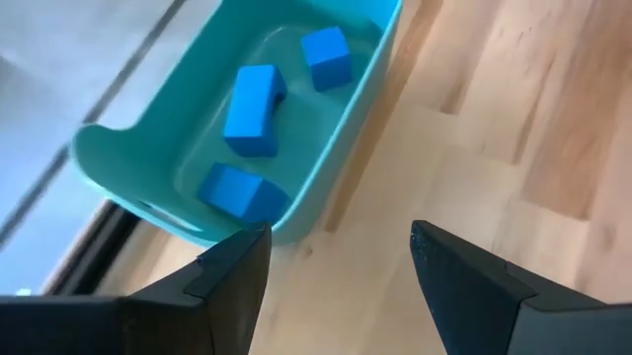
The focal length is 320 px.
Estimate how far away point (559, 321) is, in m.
0.051
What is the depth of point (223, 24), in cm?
24.5
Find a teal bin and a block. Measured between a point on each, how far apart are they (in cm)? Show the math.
Teal bin: pixel (145, 162), depth ≈ 22.0 cm
Block: pixel (260, 92), depth ≈ 22.0 cm
Difference across the image ≈ 9.3 cm
Depth difference = 22.0 - 22.0 = 0.0 cm
Straight-line distance = sqrt(difference across the image^2 + depth difference^2) = sqrt(9.3^2 + 0.0^2) = 9.3 cm
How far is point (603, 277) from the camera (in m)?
0.171
